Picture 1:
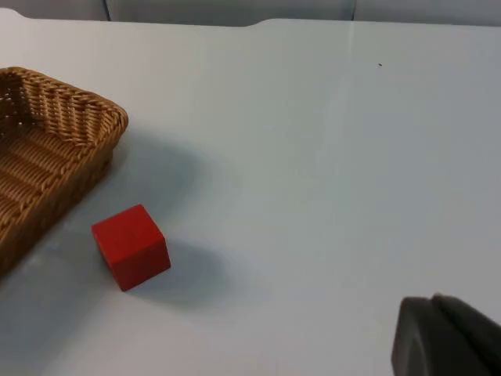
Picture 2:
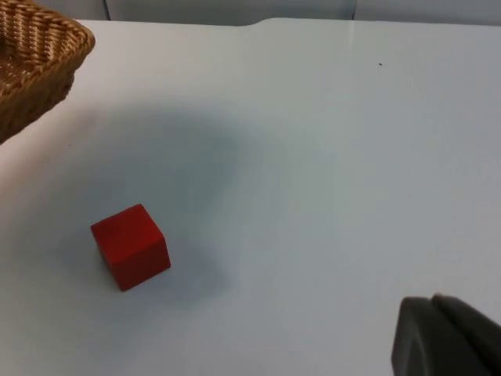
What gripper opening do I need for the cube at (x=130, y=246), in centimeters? About 5.3cm
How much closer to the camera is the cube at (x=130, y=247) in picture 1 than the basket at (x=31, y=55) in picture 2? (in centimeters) 6.9cm
